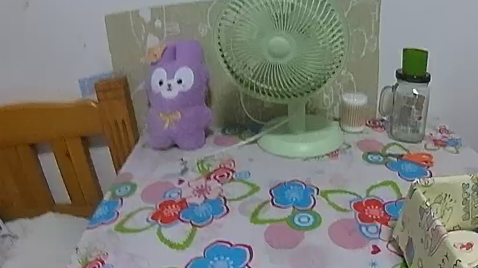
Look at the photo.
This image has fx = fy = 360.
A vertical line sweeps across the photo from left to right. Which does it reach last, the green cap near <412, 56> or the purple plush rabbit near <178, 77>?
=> The green cap
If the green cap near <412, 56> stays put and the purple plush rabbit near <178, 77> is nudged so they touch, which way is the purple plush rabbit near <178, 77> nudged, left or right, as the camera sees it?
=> Right
